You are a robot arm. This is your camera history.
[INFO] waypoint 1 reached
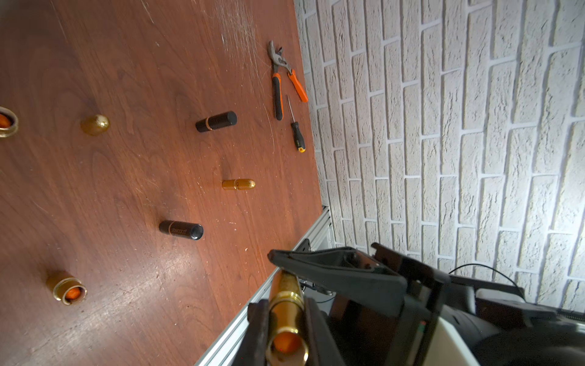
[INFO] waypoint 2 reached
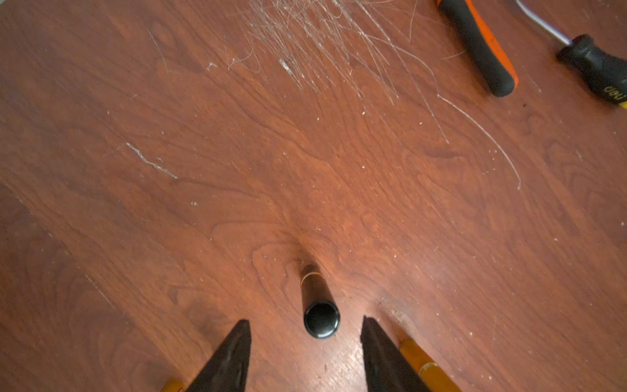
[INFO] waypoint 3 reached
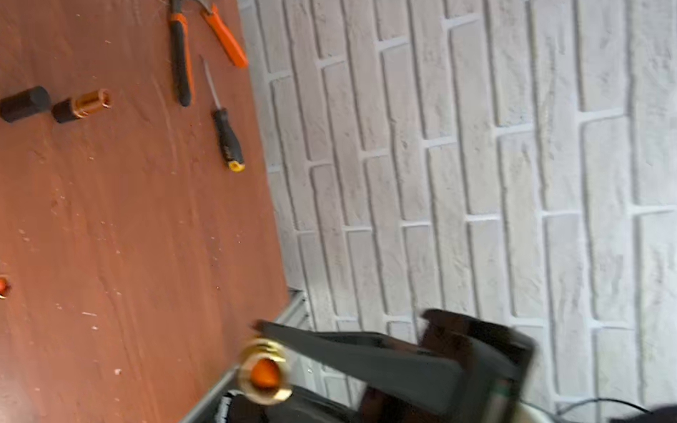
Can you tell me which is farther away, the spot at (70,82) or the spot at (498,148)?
The spot at (498,148) is further away.
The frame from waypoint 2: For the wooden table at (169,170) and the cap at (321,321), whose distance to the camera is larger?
Looks like the wooden table.
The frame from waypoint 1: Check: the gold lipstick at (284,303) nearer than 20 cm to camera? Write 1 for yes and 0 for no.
1
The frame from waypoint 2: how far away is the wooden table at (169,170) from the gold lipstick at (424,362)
25.9 cm
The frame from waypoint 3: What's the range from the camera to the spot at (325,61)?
It's about 79.1 cm away.
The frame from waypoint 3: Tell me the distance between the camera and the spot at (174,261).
Estimated at 55.9 cm.
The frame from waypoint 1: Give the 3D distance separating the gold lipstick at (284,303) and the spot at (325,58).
Just about 74.6 cm.
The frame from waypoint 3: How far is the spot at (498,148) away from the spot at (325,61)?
Just about 27.6 cm.
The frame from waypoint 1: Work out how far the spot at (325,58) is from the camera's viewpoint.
About 67.1 cm.
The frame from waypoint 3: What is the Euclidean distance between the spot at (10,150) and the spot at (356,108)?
About 53.8 cm apart.
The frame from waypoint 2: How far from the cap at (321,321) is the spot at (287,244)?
Roughly 8.5 cm.
